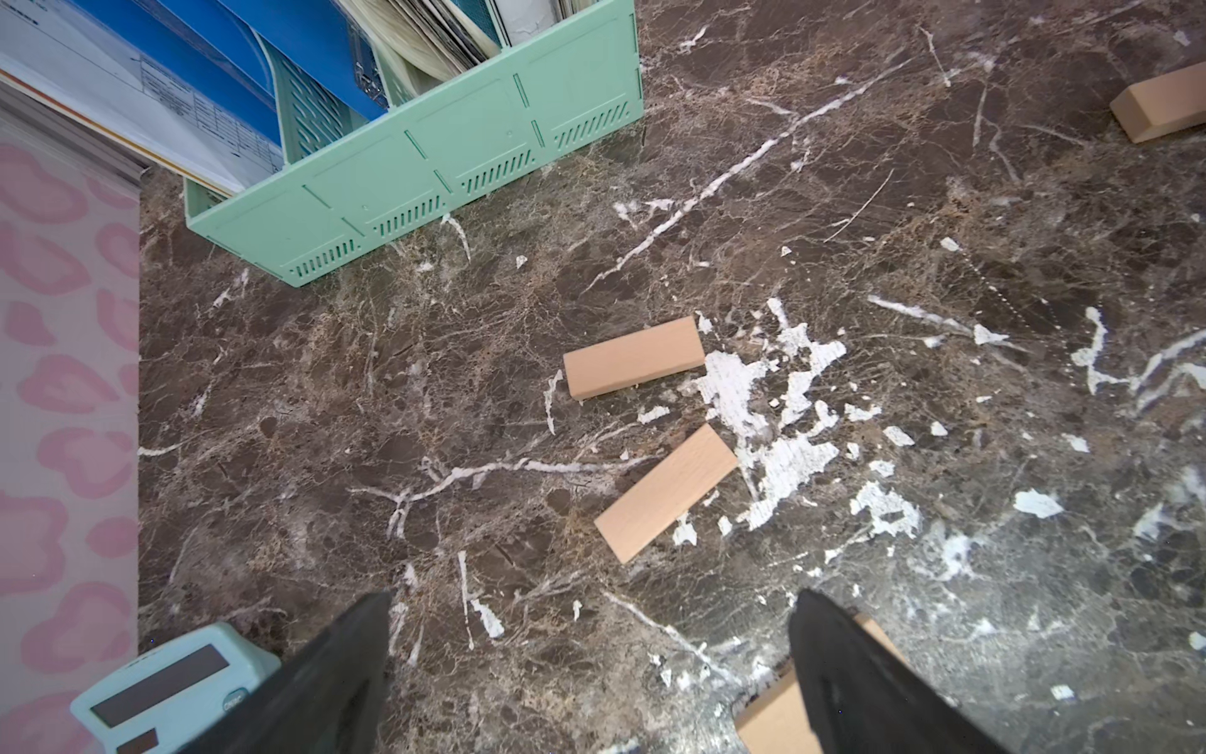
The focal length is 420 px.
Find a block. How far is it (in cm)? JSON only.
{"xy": [693, 469], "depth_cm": 25.0}
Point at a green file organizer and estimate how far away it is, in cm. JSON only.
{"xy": [366, 181], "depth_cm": 30.1}
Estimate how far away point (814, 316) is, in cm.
27.0
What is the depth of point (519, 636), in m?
0.26
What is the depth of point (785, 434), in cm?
25.9
